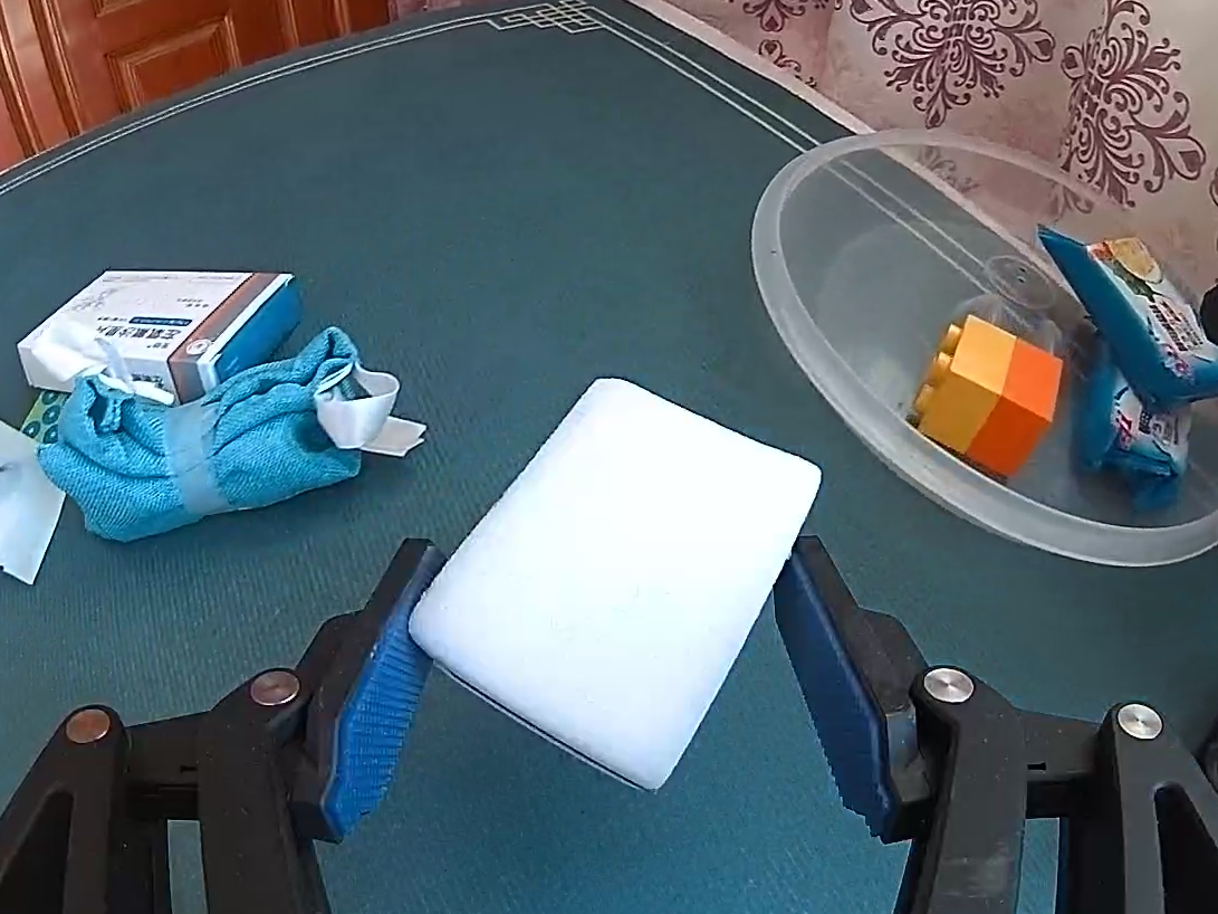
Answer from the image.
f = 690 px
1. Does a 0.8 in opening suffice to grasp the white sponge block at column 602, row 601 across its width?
No.
